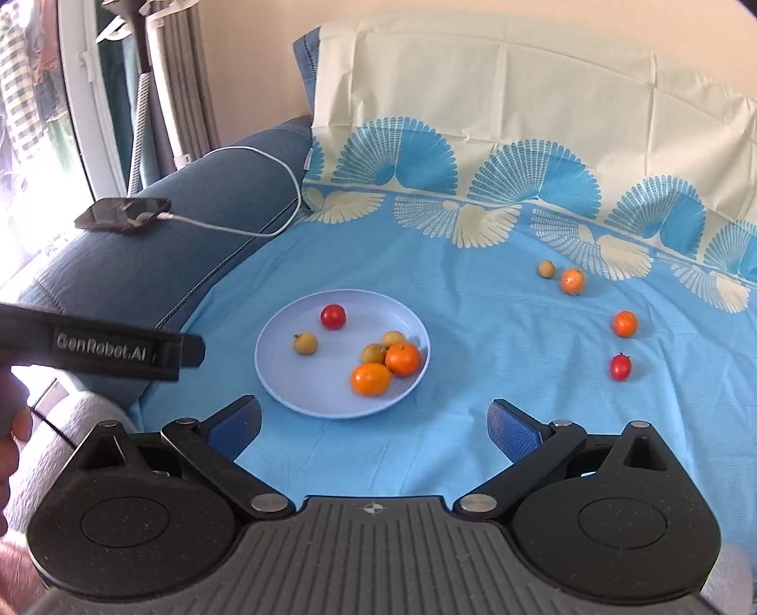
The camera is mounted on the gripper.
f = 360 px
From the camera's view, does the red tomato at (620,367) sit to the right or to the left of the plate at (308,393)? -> Right
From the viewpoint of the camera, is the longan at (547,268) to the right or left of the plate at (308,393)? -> Right
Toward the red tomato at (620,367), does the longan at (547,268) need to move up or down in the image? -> Down
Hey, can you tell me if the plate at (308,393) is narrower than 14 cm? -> No
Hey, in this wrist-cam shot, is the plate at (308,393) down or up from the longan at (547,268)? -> Down
